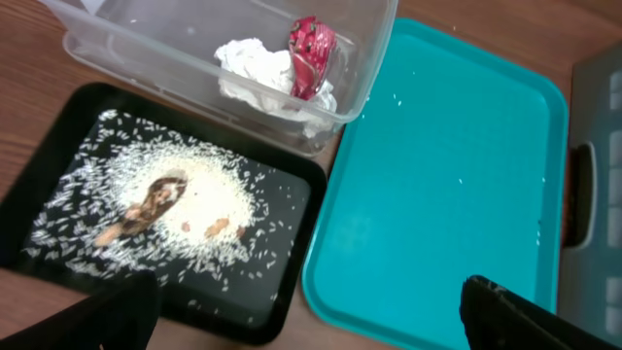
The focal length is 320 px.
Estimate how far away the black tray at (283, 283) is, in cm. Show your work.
Actual span: about 28.7 cm
Opposite edges: (27, 166), (303, 257)
Span in pixels = sqrt((303 - 27)^2 + (257 - 166)^2) = 291 px
Distance = focal length * actual span / span in pixels = 320 * 28.7 / 291 = 31.6 cm
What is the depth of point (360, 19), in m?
0.392
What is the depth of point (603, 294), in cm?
35.2
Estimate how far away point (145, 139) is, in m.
0.344
